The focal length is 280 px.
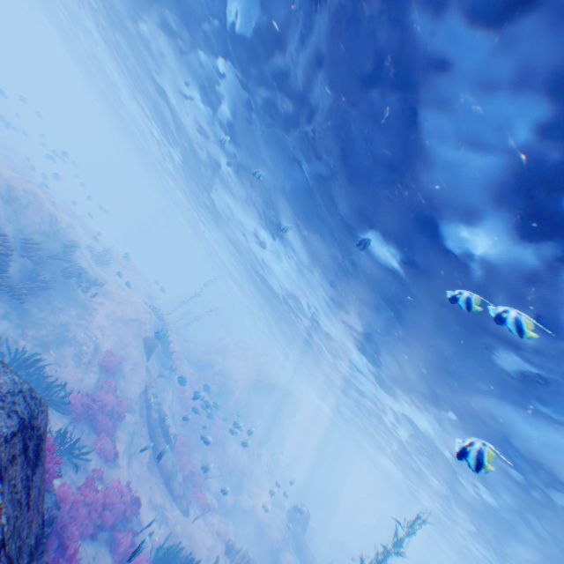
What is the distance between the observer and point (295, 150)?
10.9 m

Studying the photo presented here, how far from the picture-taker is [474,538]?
23141mm

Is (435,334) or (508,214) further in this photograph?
(435,334)

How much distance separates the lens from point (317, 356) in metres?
29.6

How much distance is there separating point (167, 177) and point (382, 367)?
35.1m

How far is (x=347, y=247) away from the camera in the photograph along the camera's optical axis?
39.8 ft

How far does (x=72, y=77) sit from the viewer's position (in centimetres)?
5612

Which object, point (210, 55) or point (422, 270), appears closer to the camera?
point (422, 270)

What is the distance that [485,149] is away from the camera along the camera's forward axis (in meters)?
5.73

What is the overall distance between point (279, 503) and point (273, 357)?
1617 inches

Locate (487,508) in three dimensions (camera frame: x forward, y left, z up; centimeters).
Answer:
(1711, -1248, -1377)

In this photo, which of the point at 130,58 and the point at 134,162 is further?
the point at 134,162

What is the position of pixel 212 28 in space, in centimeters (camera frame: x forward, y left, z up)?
(1055, 259, 948)

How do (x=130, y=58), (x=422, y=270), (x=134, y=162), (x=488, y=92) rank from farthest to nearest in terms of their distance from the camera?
(x=134, y=162) > (x=130, y=58) > (x=422, y=270) > (x=488, y=92)

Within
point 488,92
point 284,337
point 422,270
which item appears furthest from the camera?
point 284,337

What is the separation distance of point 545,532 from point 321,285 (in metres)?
15.7

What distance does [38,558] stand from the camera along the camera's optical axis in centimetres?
365

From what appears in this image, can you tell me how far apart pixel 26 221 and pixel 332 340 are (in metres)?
19.7

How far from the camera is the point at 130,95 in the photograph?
2689cm

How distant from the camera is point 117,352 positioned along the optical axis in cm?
1617

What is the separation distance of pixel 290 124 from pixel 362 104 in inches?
141

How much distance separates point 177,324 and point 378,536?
5640cm

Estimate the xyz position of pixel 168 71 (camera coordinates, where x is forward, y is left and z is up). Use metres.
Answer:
(16.25, 6.53, 12.11)
